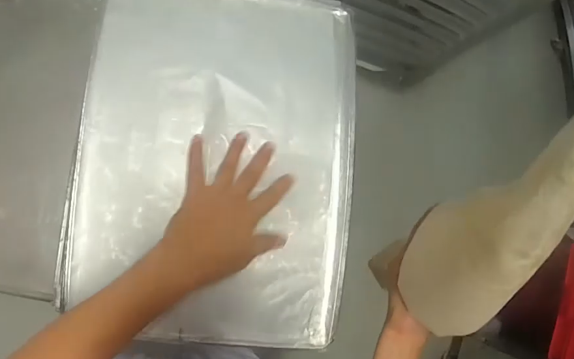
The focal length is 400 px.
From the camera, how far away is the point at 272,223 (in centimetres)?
47.4

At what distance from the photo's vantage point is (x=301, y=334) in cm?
46.8

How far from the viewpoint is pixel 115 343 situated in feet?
1.054

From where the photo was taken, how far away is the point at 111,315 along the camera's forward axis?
0.318 m

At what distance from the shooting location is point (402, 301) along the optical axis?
0.415 m

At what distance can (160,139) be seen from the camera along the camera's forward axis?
0.453m

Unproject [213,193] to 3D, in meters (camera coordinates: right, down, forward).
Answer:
(-0.080, 0.015, 0.431)

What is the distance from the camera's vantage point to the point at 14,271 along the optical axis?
0.523 m

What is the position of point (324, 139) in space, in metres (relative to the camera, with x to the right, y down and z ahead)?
(0.048, -0.051, 0.507)

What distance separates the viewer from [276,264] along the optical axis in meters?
0.474

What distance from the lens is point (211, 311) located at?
0.452 meters

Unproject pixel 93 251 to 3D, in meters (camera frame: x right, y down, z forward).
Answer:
(-0.217, 0.077, 0.410)
